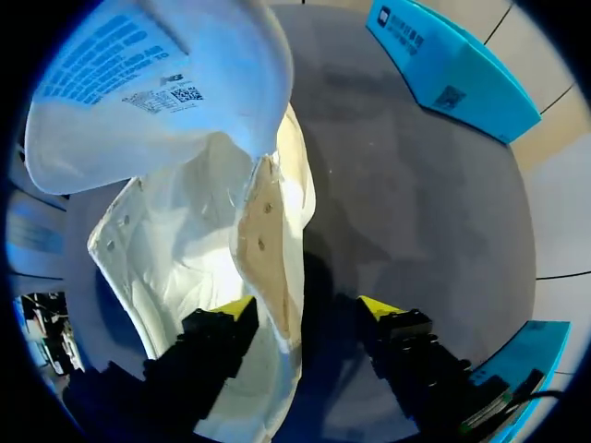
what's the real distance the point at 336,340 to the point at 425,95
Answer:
~13.0 inches.
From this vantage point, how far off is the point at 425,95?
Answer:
~7.7 inches.
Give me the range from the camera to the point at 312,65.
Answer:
~8.5 inches.
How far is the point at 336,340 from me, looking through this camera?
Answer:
~6.0 inches.
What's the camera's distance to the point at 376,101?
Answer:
~8.1 inches.
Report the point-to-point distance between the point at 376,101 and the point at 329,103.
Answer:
~2.7 inches.
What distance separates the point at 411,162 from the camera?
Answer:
~7.5 inches.
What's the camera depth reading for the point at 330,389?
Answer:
~5.5 inches.
